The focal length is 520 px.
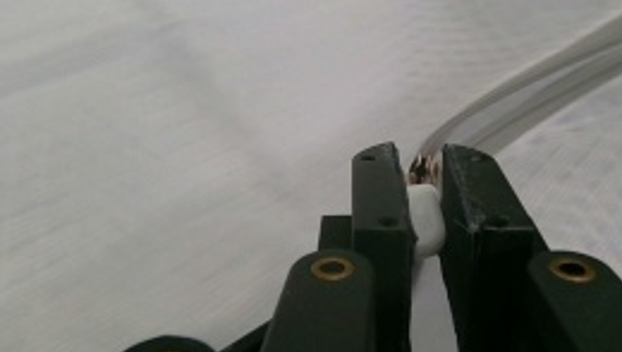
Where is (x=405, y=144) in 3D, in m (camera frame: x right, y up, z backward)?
(0.032, 0.010, -0.174)

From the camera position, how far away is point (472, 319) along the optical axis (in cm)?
7.7

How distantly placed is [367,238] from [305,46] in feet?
0.391

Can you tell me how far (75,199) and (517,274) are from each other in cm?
10.8

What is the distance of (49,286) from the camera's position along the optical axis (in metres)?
0.125

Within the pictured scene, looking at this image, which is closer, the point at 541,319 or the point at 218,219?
the point at 541,319

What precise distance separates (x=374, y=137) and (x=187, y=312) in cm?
8.0

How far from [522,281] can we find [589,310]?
0.048ft

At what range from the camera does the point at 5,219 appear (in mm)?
129

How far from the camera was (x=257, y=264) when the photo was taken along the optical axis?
14.0 cm

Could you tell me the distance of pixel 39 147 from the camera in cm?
14.0

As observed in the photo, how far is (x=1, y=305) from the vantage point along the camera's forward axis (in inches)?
4.73

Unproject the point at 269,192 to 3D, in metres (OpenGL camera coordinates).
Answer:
(-0.011, -0.005, -0.151)

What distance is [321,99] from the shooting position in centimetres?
17.4

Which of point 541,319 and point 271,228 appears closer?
point 541,319

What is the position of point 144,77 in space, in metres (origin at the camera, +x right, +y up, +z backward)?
(-0.048, 0.029, -0.159)

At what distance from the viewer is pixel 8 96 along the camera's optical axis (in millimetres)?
145

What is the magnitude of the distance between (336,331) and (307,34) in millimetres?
144

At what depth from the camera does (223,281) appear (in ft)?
0.447

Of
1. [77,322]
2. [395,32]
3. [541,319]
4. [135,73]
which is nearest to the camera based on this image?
[541,319]

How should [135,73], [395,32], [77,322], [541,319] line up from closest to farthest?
[541,319] < [77,322] < [135,73] < [395,32]

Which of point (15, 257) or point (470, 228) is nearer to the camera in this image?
point (470, 228)

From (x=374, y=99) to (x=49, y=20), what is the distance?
10.2 cm
